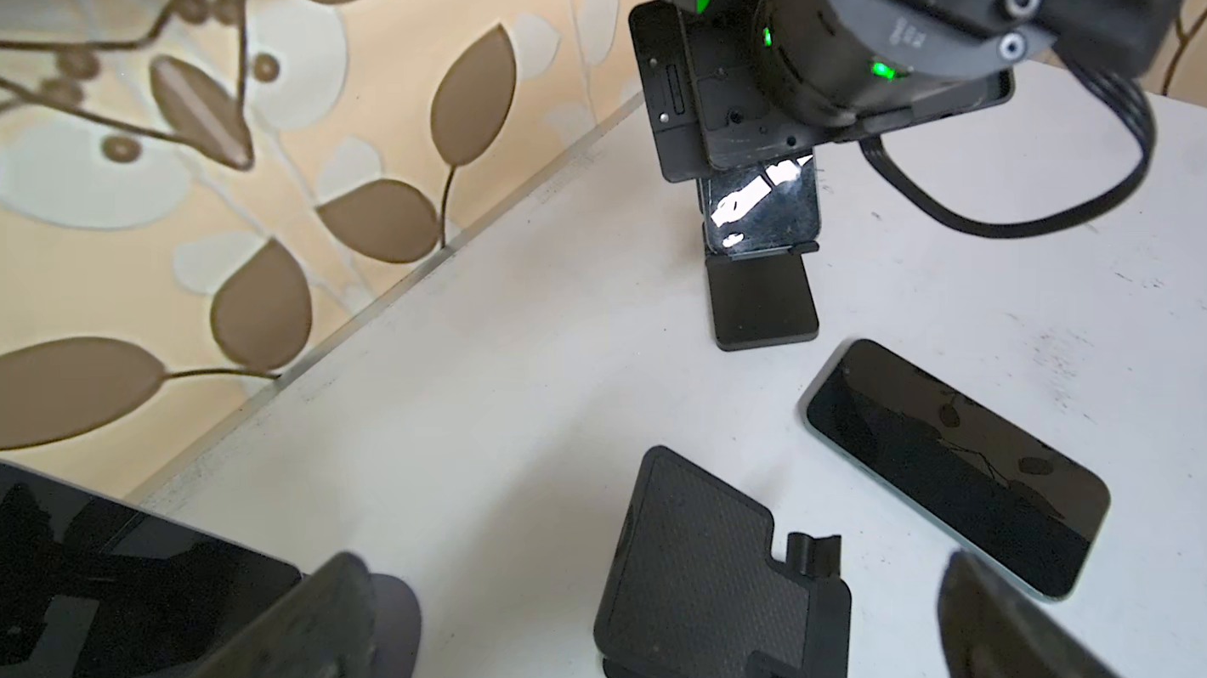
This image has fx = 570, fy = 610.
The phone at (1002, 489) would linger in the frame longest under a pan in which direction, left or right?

right

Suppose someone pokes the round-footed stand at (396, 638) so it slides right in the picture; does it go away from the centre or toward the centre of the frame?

toward the centre

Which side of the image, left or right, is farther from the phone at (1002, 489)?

left

